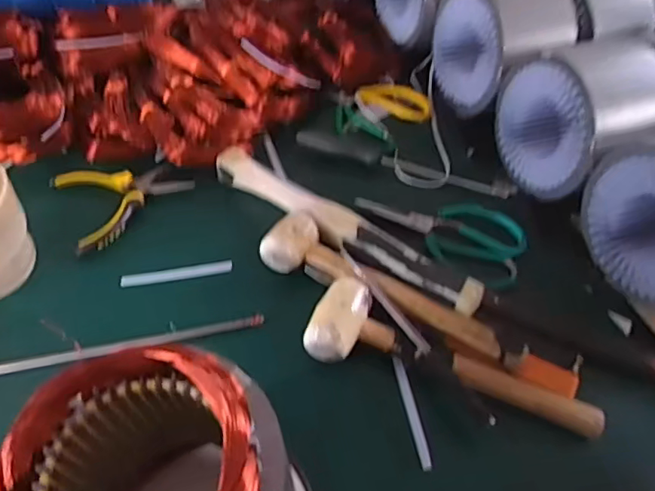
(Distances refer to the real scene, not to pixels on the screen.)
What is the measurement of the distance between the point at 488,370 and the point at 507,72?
360mm

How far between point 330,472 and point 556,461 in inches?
8.04

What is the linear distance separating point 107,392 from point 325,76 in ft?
1.740

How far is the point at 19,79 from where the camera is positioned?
0.707 metres

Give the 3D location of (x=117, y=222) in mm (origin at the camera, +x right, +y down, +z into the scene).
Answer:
(-224, -24, 581)

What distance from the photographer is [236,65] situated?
68.9cm

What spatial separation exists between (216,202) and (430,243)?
237 millimetres

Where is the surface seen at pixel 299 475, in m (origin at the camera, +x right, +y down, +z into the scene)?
(-0.022, 0.181, 0.423)

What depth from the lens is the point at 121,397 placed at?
32.4 cm

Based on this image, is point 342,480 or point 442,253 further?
point 442,253

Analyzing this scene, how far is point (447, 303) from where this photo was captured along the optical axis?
1.648 ft

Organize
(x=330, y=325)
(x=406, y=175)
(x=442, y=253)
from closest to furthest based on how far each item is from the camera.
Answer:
(x=330, y=325) < (x=442, y=253) < (x=406, y=175)

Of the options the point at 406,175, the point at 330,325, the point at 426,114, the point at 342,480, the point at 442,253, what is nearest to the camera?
the point at 330,325

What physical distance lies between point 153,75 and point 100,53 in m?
0.067

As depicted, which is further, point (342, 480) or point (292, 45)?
point (292, 45)

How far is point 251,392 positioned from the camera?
316mm

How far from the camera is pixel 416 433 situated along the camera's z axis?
456 mm

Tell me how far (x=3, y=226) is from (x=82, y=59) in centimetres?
29.2

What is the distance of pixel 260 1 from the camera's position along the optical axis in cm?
81.5

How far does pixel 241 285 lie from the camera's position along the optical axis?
55.1 cm

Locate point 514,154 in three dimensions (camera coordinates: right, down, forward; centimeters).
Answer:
(22.3, -10.7, 66.0)

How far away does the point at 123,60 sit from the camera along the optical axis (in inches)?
27.20

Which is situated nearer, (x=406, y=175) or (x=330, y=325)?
(x=330, y=325)
